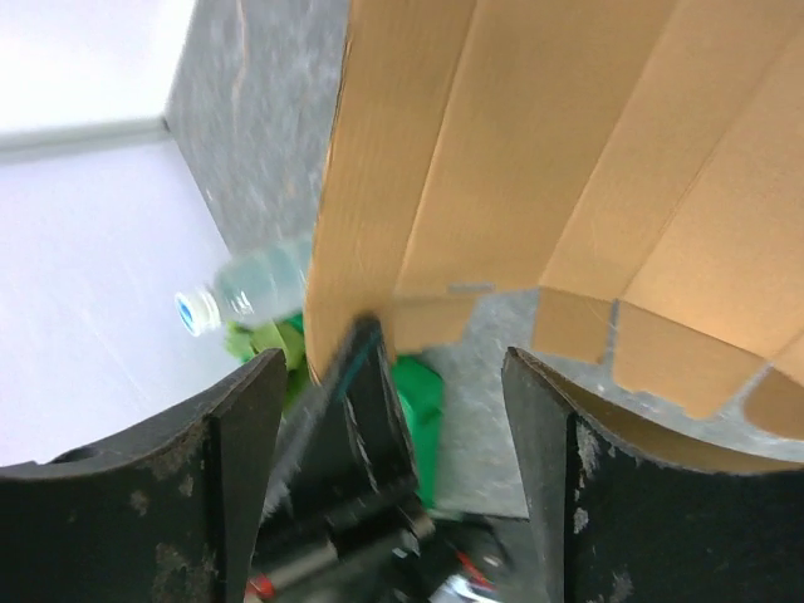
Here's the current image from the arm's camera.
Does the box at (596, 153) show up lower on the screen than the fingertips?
Nope.
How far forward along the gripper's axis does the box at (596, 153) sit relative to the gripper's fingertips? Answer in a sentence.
To be level with the box at (596, 153), the gripper must still advance 135 millimeters.
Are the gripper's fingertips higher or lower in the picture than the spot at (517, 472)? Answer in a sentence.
The gripper's fingertips are higher in the picture.
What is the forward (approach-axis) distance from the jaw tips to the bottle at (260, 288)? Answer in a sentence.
Moving straight along its axis, the tool tip reaches the level of the bottle at (260, 288) after 181 millimeters.
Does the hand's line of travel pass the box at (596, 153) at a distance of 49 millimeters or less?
Nope.
